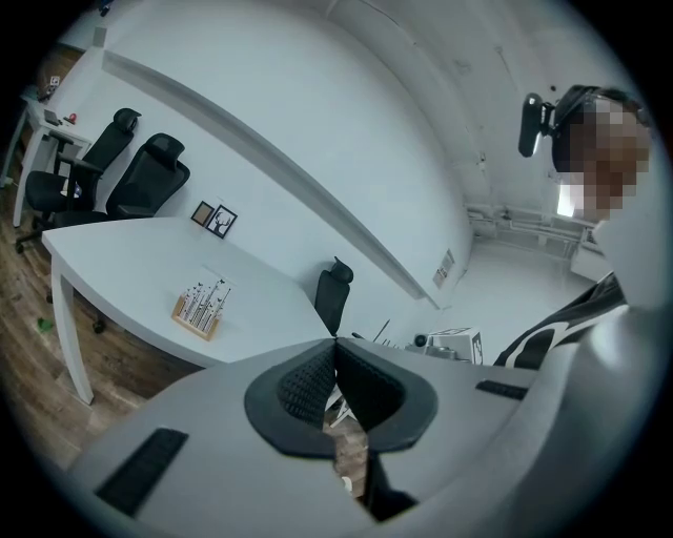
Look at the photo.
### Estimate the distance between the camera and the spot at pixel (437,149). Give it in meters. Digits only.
1.49

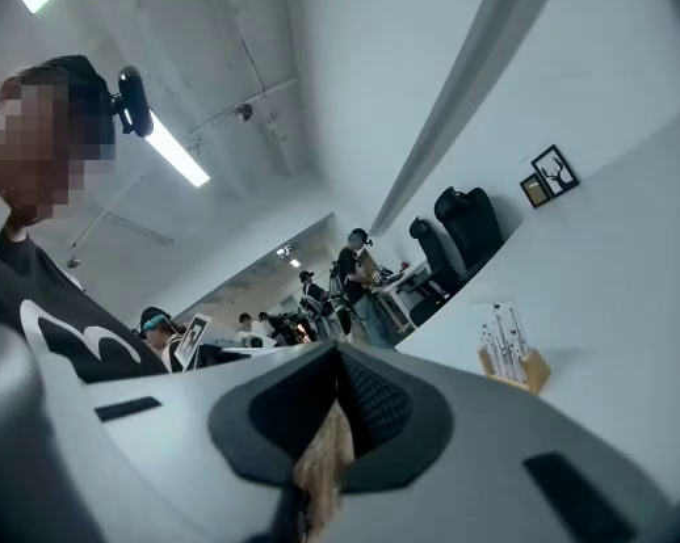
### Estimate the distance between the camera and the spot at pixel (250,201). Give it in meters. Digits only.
2.86

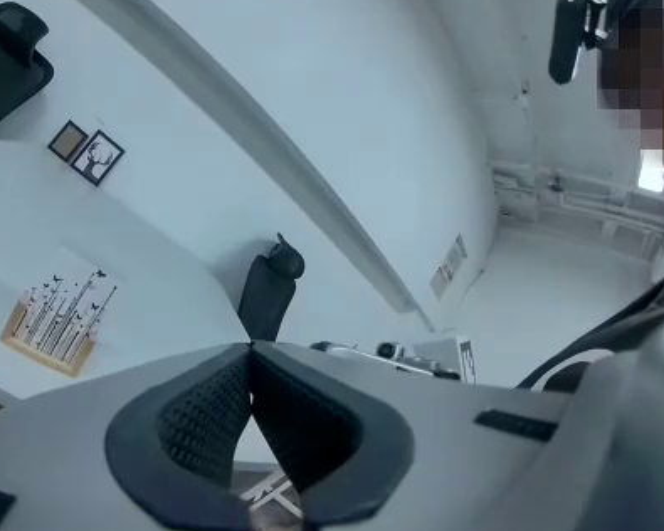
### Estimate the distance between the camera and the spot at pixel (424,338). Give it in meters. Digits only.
2.83

